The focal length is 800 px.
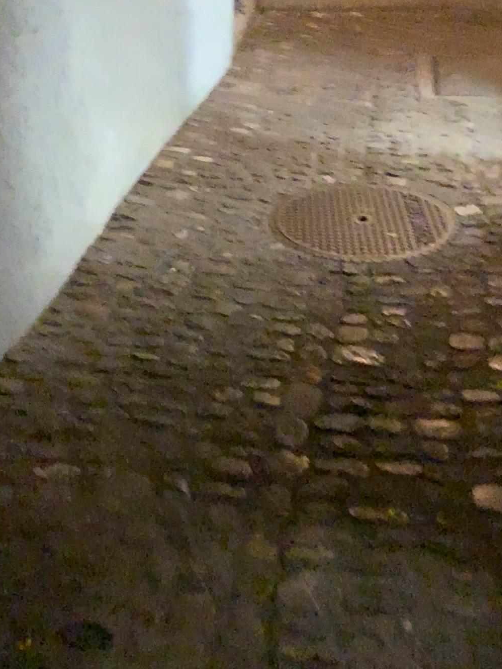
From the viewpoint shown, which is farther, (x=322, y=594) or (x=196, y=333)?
(x=196, y=333)

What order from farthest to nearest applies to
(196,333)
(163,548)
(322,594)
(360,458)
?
(196,333) → (360,458) → (163,548) → (322,594)

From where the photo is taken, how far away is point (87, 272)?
2666 mm

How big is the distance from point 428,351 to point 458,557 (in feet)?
2.62

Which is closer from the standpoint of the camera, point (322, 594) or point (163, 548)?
point (322, 594)

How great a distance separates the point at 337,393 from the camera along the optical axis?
2115 mm

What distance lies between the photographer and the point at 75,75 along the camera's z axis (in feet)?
8.71

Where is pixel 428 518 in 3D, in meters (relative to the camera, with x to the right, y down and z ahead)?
(0.38, 0.40, 1.70)

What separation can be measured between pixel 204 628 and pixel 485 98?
12.6 feet

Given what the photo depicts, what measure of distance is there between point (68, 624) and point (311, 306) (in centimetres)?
135

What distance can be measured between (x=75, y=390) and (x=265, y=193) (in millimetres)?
1544

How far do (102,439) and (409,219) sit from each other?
1695 millimetres

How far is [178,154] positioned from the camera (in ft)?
11.9

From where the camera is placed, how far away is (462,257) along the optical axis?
282 centimetres

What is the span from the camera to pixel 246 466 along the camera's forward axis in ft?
6.11

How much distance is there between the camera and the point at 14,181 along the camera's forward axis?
2.23 m

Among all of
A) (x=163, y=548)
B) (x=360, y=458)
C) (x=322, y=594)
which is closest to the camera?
(x=322, y=594)

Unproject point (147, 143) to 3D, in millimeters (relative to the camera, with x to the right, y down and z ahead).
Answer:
(-445, -823, 3515)

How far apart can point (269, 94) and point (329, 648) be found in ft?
11.9

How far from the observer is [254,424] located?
200cm

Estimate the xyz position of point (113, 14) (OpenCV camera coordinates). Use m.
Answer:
(-0.50, -1.16, 2.98)

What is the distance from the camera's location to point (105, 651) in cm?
142
